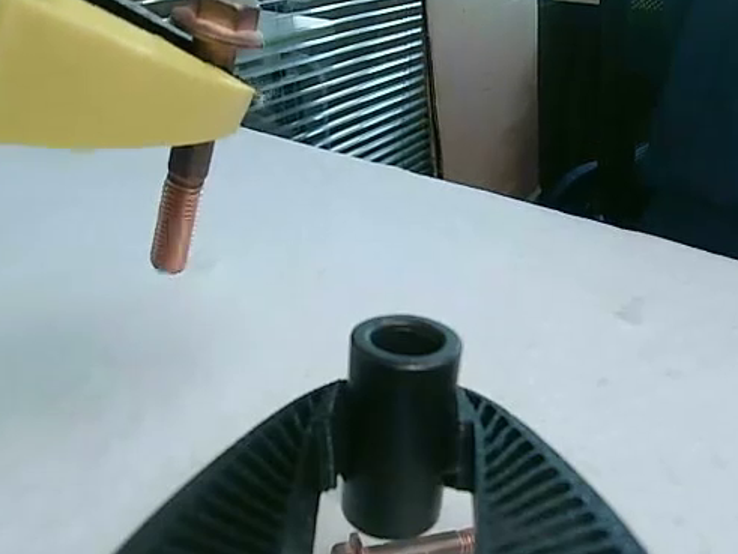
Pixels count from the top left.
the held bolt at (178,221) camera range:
17.8 cm
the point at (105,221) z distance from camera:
50.0 cm
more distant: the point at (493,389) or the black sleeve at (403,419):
The point at (493,389)
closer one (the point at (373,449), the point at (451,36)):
The point at (373,449)
